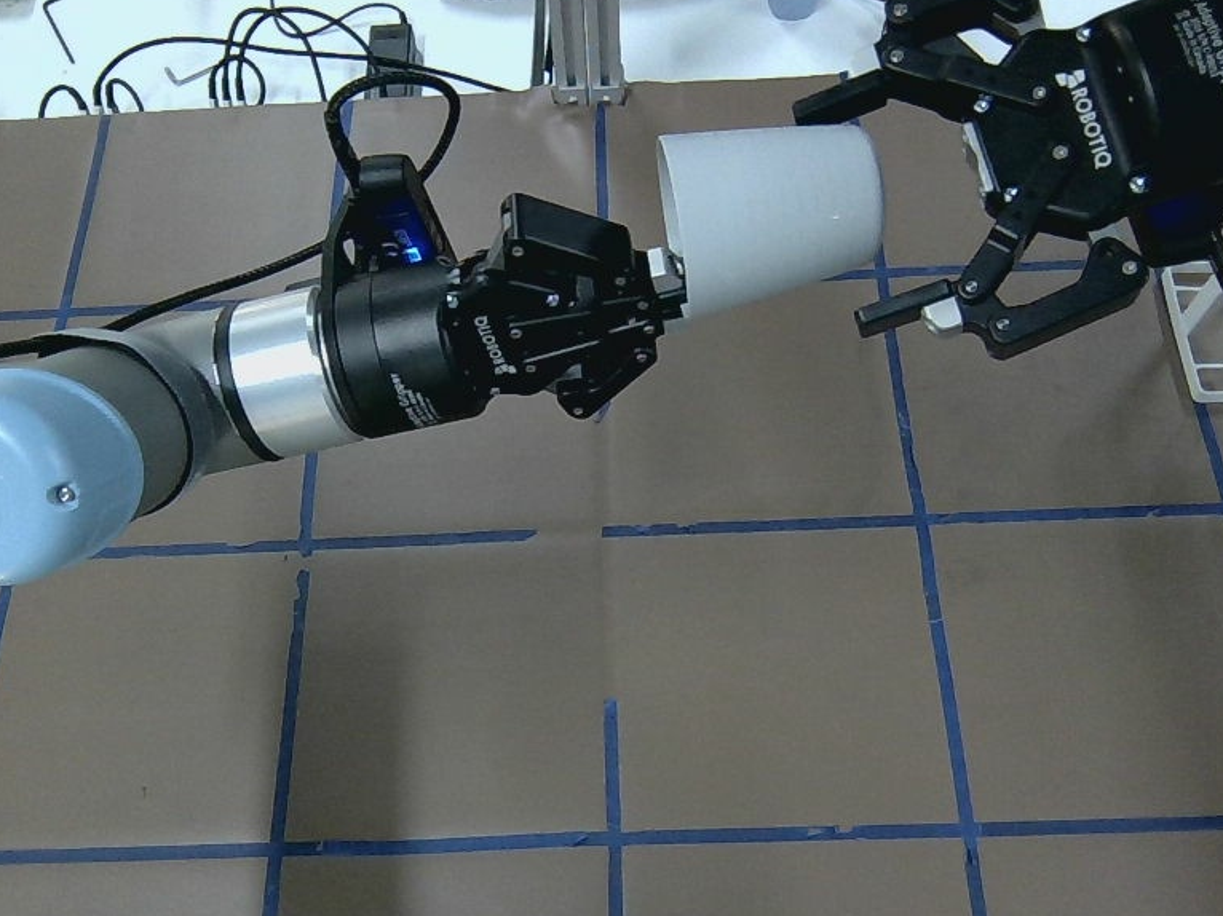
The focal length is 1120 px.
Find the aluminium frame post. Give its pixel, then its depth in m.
(585, 11), 0.973 m
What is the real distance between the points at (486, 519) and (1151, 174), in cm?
57.3
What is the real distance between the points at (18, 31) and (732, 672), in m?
1.111
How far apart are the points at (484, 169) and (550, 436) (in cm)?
29.7
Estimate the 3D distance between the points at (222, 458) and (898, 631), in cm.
52.2
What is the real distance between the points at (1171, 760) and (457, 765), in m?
0.508
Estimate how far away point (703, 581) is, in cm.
86.3
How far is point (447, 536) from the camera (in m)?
0.889
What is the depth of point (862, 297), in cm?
95.9
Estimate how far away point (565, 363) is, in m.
0.516
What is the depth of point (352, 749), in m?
0.824
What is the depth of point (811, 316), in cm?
95.3
